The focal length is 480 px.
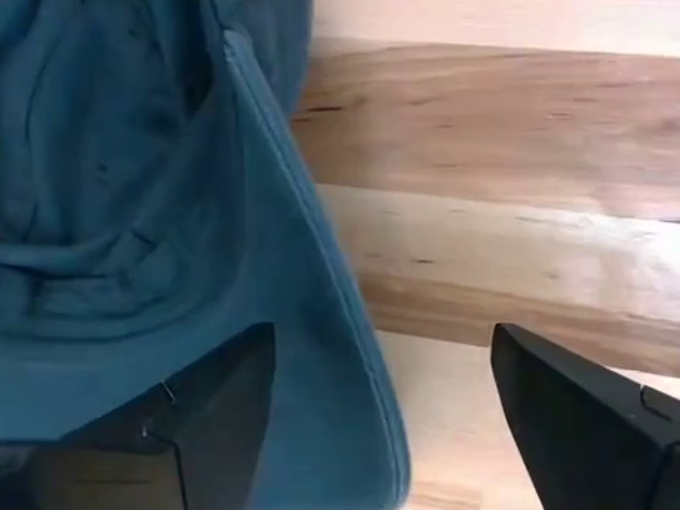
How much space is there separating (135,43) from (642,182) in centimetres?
15.6

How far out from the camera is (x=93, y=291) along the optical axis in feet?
0.50

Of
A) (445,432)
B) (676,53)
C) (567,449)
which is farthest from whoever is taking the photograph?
(445,432)

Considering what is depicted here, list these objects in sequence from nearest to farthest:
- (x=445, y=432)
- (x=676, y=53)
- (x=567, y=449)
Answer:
(x=567, y=449) → (x=676, y=53) → (x=445, y=432)

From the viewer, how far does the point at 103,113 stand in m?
0.15

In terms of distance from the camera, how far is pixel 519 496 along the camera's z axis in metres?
0.15

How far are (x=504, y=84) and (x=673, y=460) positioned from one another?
107 mm

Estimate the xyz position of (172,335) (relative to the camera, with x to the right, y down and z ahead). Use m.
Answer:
(-0.051, 0.025, 0.145)

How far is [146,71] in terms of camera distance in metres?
0.15

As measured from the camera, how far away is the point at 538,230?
0.14 meters

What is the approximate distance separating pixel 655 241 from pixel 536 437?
0.261ft

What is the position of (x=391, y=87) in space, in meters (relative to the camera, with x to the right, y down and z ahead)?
(0.015, -0.049, 0.140)

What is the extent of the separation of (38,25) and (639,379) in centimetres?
21.6

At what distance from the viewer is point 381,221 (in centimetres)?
14.5

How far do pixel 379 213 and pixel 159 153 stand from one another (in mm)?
72

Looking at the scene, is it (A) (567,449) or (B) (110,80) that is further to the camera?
(B) (110,80)

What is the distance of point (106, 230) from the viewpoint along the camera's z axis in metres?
0.15

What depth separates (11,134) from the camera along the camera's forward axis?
16.0 cm

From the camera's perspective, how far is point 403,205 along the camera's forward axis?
0.14 m

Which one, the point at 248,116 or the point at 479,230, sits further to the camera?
the point at 479,230

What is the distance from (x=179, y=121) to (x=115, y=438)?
11.3 centimetres

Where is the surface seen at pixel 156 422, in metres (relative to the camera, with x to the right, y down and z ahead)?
(-0.024, 0.022, 0.061)
